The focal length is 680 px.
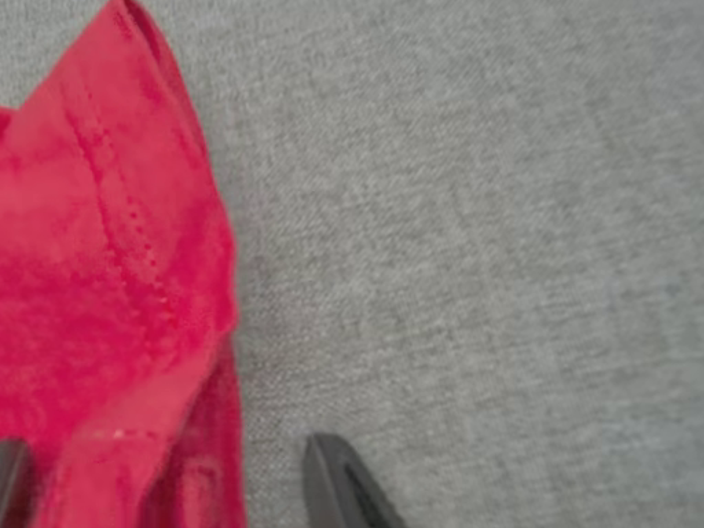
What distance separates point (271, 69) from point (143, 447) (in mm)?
76

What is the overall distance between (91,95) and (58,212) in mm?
22

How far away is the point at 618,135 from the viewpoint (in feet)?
0.381

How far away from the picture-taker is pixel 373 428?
0.311 ft

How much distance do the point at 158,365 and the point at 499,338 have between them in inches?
1.87

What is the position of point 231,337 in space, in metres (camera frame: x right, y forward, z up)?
(-0.018, 0.101, -0.011)

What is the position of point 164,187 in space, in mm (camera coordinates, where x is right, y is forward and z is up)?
(-29, 105, 12)

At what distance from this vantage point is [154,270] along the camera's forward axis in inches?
3.96

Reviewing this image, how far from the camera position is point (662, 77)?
0.397 ft

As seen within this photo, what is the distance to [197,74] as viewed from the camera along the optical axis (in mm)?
130

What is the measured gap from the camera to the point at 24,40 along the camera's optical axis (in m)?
0.140

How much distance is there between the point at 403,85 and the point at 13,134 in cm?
6.8

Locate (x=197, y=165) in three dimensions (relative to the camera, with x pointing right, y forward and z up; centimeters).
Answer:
(-2.4, 10.7, 1.6)

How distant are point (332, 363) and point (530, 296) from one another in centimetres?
2.8

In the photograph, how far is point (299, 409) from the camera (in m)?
0.097

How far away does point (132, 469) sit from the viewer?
0.080 metres

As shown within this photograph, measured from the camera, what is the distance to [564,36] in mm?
127

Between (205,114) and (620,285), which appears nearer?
(620,285)

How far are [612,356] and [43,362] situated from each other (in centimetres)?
7.9

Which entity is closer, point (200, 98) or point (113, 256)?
point (113, 256)
